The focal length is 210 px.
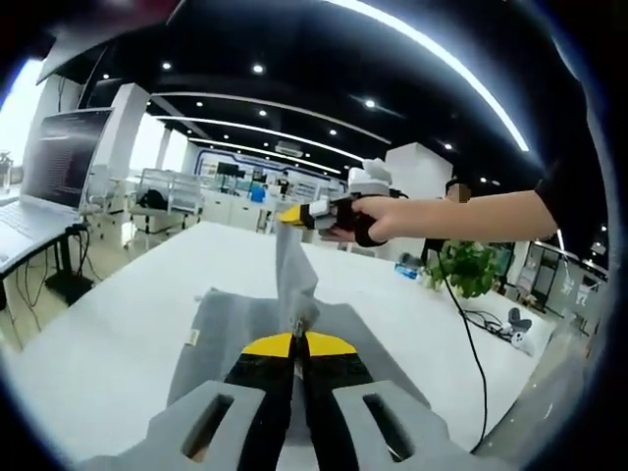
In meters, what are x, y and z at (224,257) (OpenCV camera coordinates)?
(-0.276, 0.064, 0.658)

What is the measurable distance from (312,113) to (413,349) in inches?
163.34

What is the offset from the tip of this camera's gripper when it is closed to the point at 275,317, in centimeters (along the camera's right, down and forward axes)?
(-6.2, 11.2, 28.0)

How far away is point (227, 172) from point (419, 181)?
4848 millimetres

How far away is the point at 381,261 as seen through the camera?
1.264m

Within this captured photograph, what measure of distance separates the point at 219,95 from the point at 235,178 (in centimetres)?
255.7

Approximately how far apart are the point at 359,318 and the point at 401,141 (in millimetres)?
4257

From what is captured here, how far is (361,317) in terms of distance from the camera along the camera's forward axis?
0.496 metres

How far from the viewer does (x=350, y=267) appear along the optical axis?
951 mm

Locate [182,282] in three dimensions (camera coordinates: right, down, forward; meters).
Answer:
(-0.294, 0.103, 0.420)

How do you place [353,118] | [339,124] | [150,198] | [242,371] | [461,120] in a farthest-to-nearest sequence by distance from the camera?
[339,124]
[353,118]
[461,120]
[150,198]
[242,371]

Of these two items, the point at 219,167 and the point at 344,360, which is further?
the point at 219,167

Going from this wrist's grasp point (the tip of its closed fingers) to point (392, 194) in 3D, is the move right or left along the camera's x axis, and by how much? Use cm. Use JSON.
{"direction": "right", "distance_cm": 14.2}

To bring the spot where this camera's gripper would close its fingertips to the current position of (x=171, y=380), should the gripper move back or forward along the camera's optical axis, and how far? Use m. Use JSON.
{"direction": "forward", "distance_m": 0.051}

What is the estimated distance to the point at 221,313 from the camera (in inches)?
14.27

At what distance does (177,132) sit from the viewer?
200.05 inches

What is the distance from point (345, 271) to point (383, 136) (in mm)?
3902

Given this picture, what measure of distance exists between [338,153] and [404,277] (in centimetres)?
510.1

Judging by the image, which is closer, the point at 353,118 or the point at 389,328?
the point at 389,328

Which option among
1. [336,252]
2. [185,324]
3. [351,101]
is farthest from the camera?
[351,101]

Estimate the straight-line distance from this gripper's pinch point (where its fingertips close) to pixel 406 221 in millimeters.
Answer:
193

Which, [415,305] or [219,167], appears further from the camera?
[219,167]

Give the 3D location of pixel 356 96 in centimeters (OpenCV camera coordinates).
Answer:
(81.1, -230.3, 273.9)

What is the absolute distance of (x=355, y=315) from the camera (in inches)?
19.78

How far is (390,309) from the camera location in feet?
1.913

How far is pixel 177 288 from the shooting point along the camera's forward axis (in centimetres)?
38.6

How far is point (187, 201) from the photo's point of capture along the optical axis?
249.3cm
